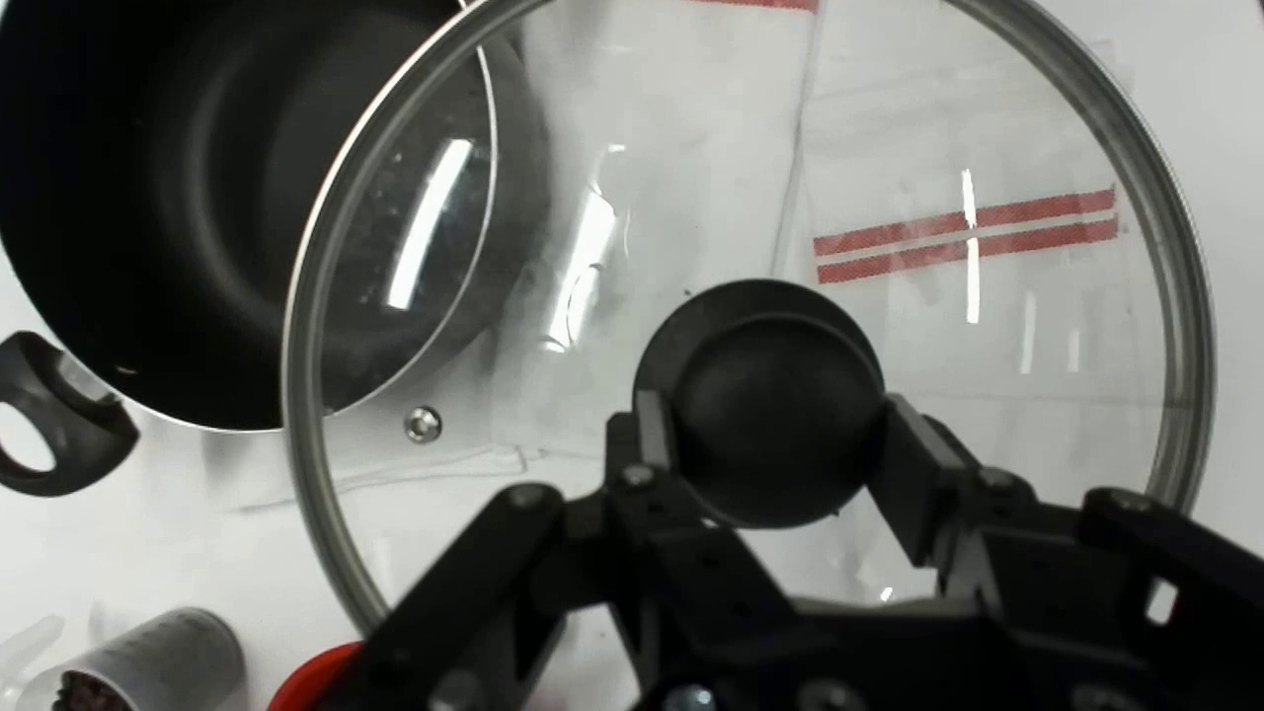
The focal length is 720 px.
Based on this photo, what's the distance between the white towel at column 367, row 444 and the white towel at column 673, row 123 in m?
0.255
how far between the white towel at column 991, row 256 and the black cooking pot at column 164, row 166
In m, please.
0.453
